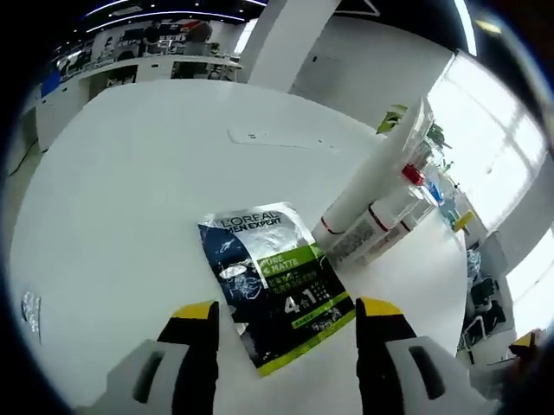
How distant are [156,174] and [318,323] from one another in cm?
24.5

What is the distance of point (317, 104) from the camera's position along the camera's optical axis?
0.883 meters

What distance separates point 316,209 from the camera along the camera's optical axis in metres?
0.250

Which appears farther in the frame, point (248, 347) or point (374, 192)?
point (374, 192)

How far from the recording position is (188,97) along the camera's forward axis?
1.203 feet

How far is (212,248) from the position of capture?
154mm

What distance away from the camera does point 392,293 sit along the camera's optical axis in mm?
205

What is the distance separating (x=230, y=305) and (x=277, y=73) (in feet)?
8.928

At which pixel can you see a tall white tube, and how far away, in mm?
(372, 174), 133 mm

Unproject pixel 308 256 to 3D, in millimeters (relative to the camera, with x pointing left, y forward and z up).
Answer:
(-24, 184, -39)

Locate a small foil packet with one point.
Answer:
(29,312)

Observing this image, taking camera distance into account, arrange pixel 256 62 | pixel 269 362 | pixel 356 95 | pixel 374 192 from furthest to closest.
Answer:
1. pixel 356 95
2. pixel 256 62
3. pixel 374 192
4. pixel 269 362

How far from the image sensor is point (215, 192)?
201 mm

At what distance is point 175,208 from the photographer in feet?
0.545

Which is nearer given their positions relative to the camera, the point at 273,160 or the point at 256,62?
the point at 273,160

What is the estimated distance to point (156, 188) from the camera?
6.68 inches

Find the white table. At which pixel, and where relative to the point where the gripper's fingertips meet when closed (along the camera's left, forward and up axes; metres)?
[130, 190], offset (0.175, 0.027, 0.083)

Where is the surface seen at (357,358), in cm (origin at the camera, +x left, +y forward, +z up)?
(-7.2, 13.3, -14.0)

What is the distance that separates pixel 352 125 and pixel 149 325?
1054mm

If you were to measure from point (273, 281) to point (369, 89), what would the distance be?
2811mm
